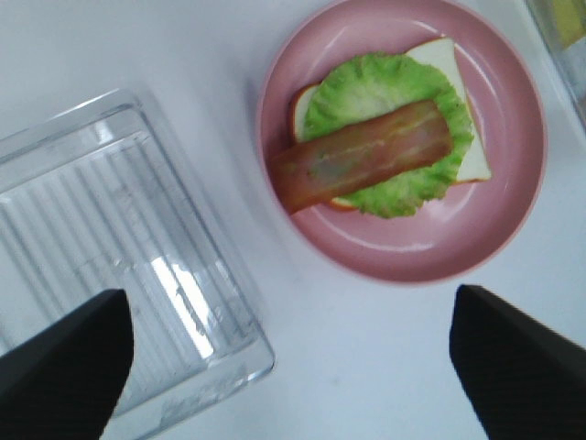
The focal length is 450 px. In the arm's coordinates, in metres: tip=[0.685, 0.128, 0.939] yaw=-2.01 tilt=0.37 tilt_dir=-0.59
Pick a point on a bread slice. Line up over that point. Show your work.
Bread slice: pixel (436, 52)
Going straight down, the gripper lands at: (267, 243)
Offset right in the image ≈ 0.116 m
Offset up in the image ≈ 0.137 m
Image right, in the arm's axes = (cos(yaw), sin(yaw)) = (cos(-2.01), sin(-2.01)) = (-0.425, -0.905)
Image up, in the arm's axes = (-sin(yaw), cos(yaw)) = (0.905, -0.425)
Move = offset right × image right + offset up × image up = 0.116 × (-0.425, -0.905) + 0.137 × (0.905, -0.425) = (0.075, -0.163) m
Goal = tip + move = (0.685, 0.128) + (0.075, -0.163) = (0.760, -0.035) m
Length of the move = √(0.075² + (-0.163)²) = 0.179 m
Lined up before moving (within 0.02 m)? 0.179 ≥ 0.02, so no
